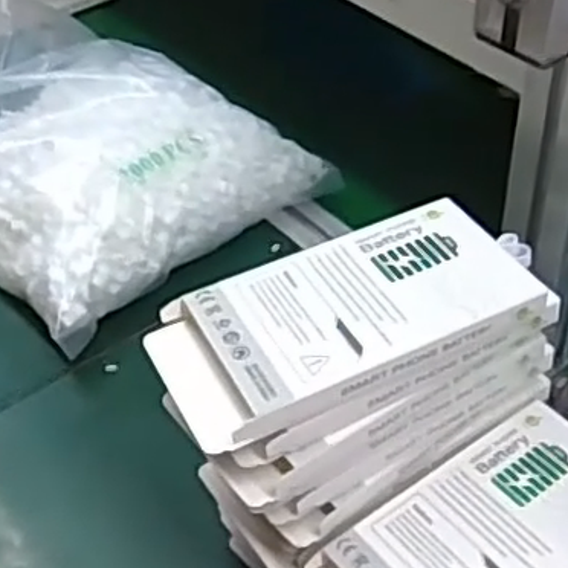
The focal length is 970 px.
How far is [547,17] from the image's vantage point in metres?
0.375

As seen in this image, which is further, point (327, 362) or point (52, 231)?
point (52, 231)

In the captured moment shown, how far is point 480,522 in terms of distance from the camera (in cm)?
41.2

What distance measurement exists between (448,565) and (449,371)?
0.263 feet

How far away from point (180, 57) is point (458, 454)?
2.110 ft

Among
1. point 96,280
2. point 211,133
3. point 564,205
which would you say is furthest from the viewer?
point 211,133

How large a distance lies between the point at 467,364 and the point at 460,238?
5.7 cm

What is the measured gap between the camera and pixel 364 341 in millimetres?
379

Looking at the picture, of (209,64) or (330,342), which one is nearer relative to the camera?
(330,342)

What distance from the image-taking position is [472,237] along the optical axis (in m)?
0.423

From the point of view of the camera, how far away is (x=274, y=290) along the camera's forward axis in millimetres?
407

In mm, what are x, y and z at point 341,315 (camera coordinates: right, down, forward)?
(23, 13, 393)

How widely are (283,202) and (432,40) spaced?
18.7 centimetres

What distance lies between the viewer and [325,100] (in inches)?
38.23

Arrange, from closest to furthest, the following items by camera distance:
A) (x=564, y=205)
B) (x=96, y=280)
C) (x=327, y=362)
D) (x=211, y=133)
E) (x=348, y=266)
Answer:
(x=327, y=362) < (x=348, y=266) < (x=564, y=205) < (x=96, y=280) < (x=211, y=133)

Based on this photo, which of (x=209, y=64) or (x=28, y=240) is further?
(x=209, y=64)

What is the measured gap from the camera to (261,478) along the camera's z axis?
0.380 m

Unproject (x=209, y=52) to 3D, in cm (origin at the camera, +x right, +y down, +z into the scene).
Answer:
(-7.3, -23.0, 97.5)

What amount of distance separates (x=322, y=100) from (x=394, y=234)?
566 mm

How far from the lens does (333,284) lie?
1.336 feet

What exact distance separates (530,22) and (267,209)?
0.332 metres

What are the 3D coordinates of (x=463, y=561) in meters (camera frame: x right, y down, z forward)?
(0.075, 0.116, 0.398)

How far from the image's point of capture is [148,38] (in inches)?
38.27
